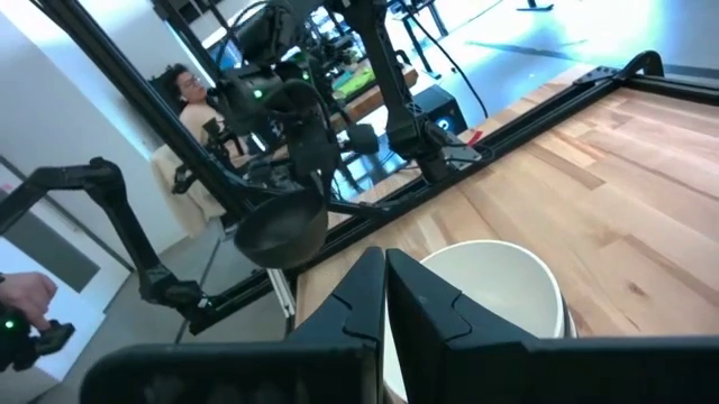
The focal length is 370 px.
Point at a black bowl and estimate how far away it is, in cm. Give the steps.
Location: (281, 217)
Edges: (236, 246), (327, 220)
Size in pixels = √((327 − 236)² + (246 − 220)²) = 95 px
Real size ≈ 14.2 cm
Distance from the camera = focal length × real size ÷ size in pixels = 370 × 14.2 ÷ 95 = 55.3 cm
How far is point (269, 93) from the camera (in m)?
0.42
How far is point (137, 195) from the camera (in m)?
3.97
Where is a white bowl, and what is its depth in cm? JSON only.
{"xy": [500, 275], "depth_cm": 31.9}
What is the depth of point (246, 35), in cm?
45.0
